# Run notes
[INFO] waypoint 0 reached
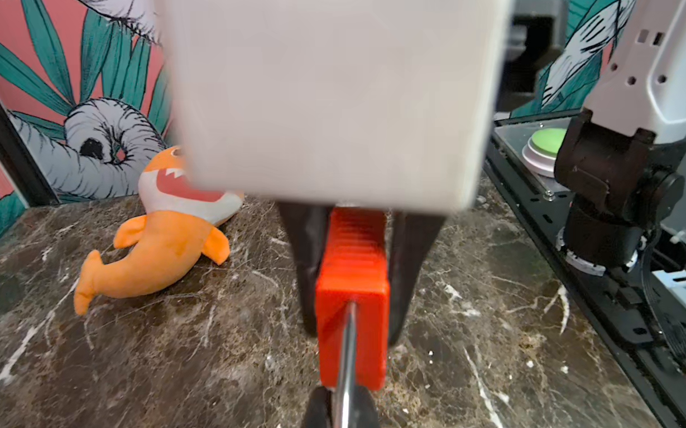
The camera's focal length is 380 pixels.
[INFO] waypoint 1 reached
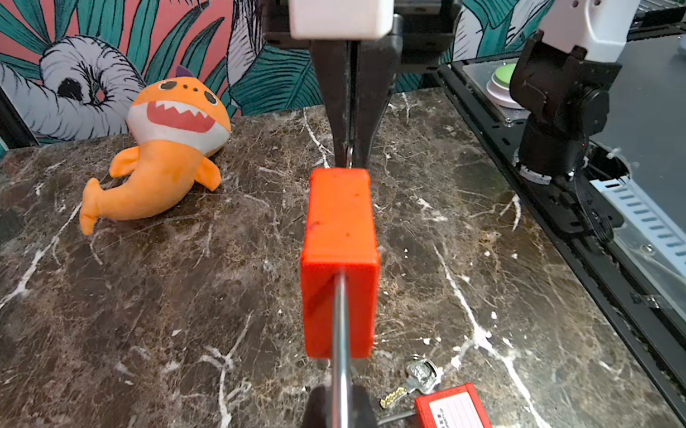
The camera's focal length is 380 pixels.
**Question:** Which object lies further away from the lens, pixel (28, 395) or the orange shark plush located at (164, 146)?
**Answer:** orange shark plush located at (164, 146)

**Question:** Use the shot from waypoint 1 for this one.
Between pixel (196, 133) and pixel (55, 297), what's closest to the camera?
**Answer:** pixel (55, 297)

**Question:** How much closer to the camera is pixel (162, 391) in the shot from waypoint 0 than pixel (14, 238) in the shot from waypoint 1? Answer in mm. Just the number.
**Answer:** 108

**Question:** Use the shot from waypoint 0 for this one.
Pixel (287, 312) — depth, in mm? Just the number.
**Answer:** 394

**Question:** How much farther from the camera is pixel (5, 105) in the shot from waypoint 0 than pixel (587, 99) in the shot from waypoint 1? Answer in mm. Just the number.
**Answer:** 212

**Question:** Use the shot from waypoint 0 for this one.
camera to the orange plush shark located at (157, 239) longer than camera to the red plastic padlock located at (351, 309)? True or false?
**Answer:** true

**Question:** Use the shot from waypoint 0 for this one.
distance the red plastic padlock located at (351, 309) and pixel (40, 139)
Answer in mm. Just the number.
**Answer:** 719

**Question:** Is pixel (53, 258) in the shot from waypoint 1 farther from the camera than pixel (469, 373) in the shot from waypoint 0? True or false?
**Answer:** true

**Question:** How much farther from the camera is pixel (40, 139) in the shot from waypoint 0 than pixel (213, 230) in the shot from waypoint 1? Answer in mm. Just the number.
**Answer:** 164

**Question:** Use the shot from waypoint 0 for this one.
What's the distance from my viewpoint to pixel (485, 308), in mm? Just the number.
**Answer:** 378

